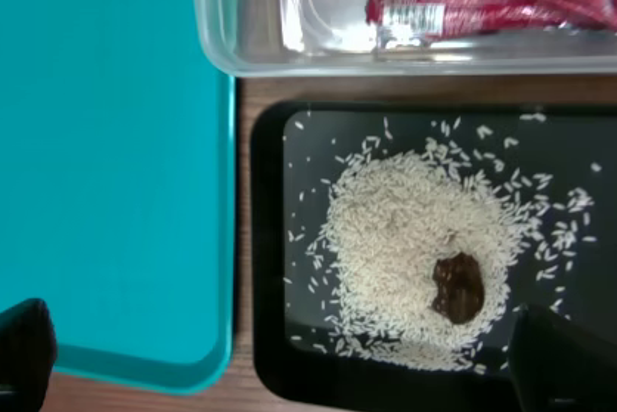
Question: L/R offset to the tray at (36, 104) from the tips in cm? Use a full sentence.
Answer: To line the gripper up with the tray at (36, 104), it needs to move 17.9 cm to the left.

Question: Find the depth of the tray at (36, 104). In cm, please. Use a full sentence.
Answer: The distance from the camera to the tray at (36, 104) is 34.8 cm.

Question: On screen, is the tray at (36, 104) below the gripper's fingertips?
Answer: No.

